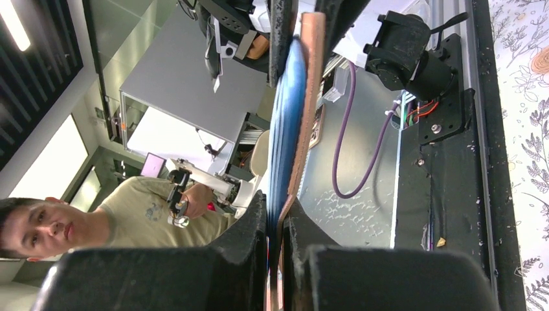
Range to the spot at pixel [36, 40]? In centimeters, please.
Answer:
Its depth is about 279.7 cm.
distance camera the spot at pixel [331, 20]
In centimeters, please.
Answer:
It's 11.0 cm away.
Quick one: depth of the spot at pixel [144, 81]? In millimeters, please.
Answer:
Roughly 2101 mm.
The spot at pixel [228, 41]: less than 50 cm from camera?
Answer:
No
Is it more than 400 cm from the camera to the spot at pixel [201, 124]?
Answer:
No
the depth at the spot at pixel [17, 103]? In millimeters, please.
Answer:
Close to 2981 mm.
